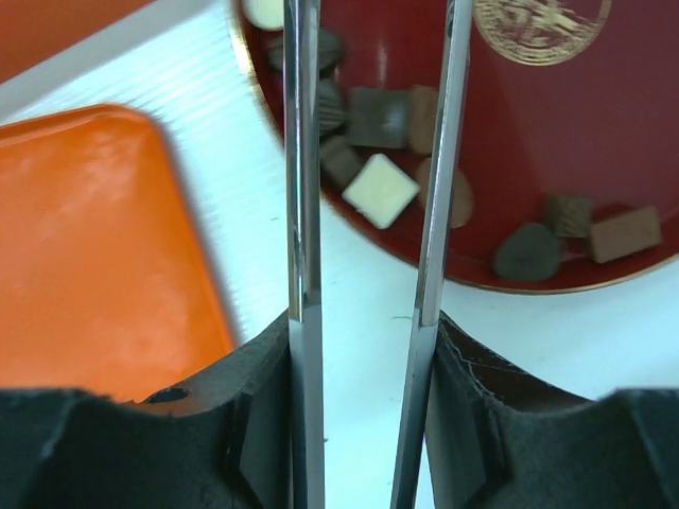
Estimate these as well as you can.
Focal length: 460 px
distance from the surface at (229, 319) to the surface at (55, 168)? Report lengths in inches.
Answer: 4.6 inches.
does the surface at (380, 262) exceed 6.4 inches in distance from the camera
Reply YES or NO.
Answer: YES.
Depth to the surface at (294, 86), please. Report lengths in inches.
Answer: 3.6 inches.
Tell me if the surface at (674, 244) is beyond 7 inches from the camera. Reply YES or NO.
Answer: YES.
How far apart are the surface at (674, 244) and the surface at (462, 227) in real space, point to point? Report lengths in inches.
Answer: 4.4 inches.
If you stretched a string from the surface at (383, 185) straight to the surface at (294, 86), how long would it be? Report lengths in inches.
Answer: 5.3 inches.
